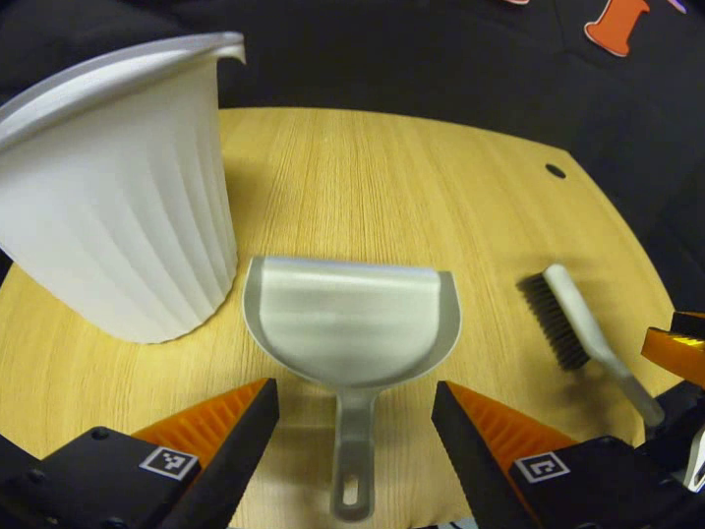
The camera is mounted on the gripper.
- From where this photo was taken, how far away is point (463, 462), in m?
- approximately 0.091 m
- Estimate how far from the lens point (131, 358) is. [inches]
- approximately 8.4 in
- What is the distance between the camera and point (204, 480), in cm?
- approximately 6.3 cm
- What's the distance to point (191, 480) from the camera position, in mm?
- approximately 60 mm
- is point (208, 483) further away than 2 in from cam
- yes
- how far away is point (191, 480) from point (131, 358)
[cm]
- approximately 21.5 cm
